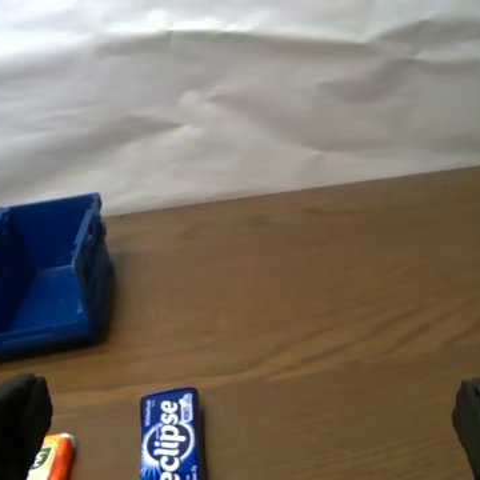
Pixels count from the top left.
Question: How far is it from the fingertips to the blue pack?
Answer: Approx. 198 mm.

